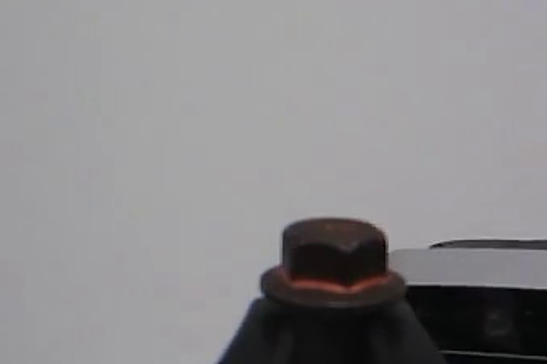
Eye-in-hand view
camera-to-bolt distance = 10.5 centimetres
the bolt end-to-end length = 1.4 centimetres
